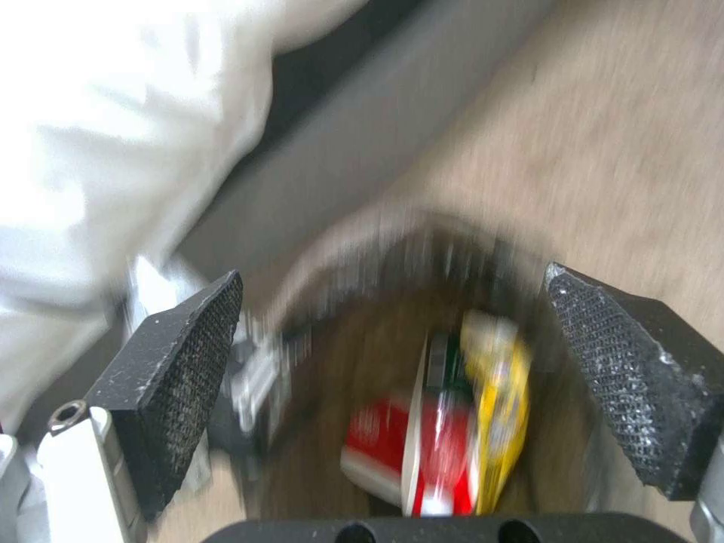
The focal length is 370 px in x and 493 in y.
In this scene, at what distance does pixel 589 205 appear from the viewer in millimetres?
605

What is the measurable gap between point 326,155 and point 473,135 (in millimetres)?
312

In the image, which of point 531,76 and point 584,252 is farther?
point 531,76

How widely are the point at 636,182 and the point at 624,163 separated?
0.121 ft

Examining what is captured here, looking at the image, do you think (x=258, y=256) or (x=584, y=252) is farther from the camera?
(x=258, y=256)

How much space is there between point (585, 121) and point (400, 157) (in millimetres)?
348

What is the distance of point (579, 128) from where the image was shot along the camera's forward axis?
676mm

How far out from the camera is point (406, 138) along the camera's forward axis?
721 millimetres

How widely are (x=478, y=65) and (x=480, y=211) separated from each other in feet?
0.78

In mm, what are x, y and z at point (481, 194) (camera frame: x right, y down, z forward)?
(226, -108, 694)

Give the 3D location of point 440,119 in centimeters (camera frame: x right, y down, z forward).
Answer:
(15.7, -23.0, 74.2)

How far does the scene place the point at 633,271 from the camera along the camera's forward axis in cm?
53.1

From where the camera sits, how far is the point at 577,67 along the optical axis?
73.6cm

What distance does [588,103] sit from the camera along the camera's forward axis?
2.266ft

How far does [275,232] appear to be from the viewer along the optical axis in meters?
0.75

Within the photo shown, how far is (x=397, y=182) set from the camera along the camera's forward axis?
2.526 ft

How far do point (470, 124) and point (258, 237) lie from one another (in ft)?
1.57

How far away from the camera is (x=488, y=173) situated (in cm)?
71.0

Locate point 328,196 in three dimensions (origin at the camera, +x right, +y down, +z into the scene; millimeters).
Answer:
(-68, -112, 735)

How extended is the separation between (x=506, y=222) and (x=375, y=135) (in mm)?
266
